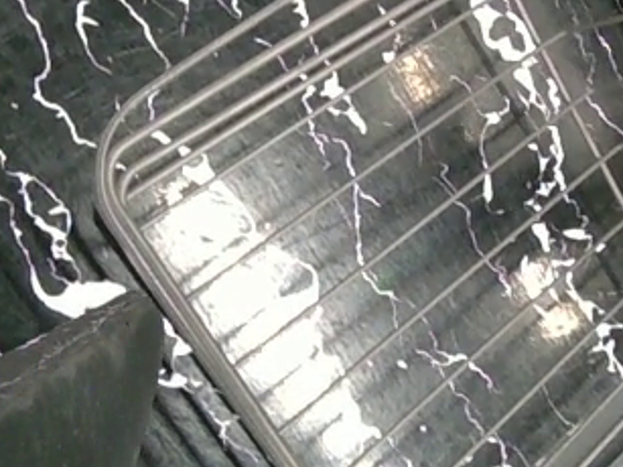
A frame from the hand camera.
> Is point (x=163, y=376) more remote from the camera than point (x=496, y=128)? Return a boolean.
False
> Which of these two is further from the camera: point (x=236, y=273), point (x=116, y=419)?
Point (x=236, y=273)
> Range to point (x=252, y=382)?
31.9 centimeters
